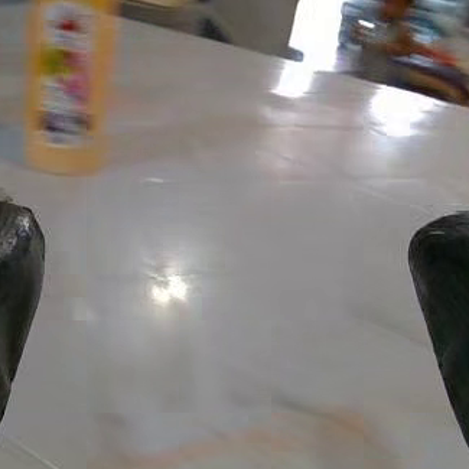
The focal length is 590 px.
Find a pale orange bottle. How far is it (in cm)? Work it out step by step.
Position in the image: (69, 39)
Edge pixels: (27, 34), (115, 40)
Size in pixels = sqrt((115 - 27)^2 + (40 - 34)^2) = 88 px
True size: about 5.3 cm
Depth = focal length * true size / size in pixels = 590 * 5.3 / 88 = 35.5 cm
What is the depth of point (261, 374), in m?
0.25
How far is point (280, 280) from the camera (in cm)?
32.0
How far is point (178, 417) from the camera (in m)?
0.22
